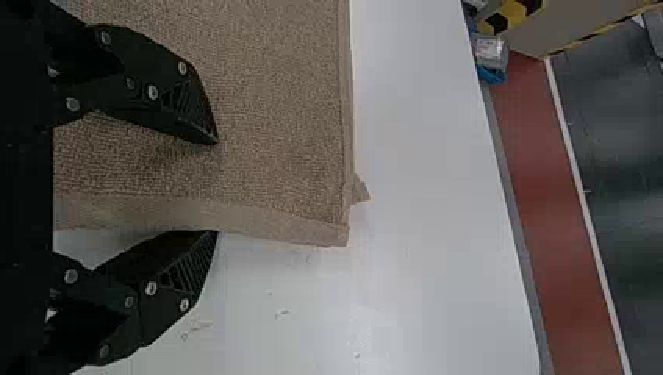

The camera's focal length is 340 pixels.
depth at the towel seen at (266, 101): 21.5 centimeters
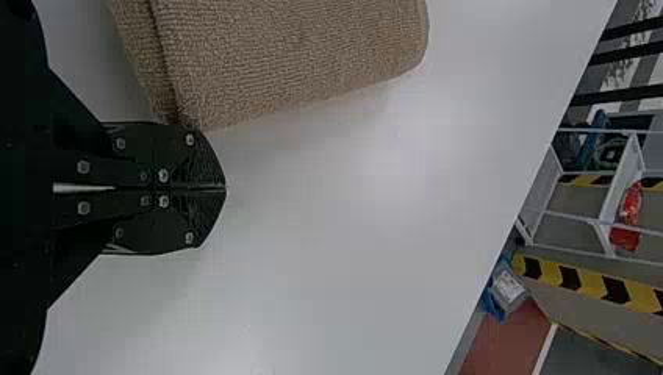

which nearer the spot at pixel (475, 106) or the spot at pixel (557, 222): The spot at pixel (475, 106)
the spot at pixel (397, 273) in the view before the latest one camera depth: 26.5 centimeters
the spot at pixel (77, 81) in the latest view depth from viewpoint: 16.1 centimeters
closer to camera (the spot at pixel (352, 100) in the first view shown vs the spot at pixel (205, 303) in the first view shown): The spot at pixel (205, 303) in the first view shown
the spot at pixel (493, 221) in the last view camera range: 37.4 centimeters
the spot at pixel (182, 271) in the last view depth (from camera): 19.6 centimeters
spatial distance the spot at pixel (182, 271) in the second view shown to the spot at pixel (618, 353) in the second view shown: 466.0 centimeters
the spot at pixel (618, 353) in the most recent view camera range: 341.2 centimeters
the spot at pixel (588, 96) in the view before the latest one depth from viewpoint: 294.6 centimeters
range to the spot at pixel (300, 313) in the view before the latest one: 21.5 centimeters
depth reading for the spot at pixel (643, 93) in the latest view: 163.2 centimeters
